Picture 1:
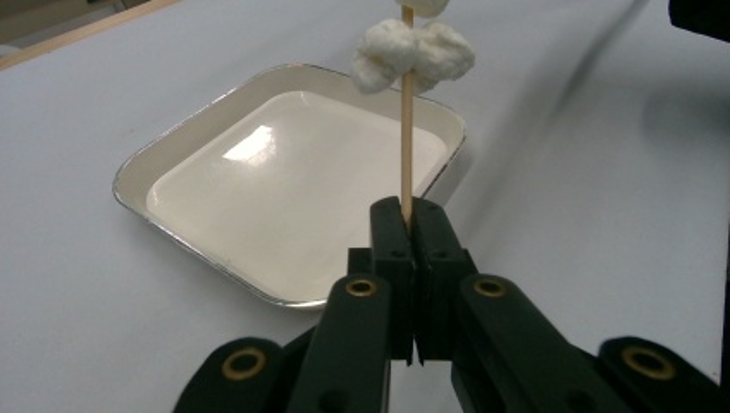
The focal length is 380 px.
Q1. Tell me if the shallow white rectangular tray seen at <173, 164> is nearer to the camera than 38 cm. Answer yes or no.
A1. yes

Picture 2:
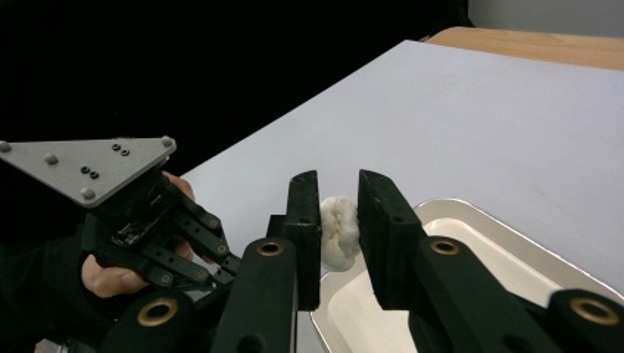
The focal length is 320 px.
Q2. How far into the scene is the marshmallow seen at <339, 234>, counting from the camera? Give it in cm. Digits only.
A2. 9.7

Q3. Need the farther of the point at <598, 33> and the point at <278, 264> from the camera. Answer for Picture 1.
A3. point at <598, 33>

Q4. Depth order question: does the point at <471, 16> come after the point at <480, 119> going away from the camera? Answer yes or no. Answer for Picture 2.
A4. yes

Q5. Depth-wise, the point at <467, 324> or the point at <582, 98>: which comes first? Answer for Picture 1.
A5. point at <467, 324>

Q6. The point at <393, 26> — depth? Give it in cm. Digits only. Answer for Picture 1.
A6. 10.4

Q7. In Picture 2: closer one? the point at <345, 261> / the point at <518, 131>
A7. point at <345, 261>

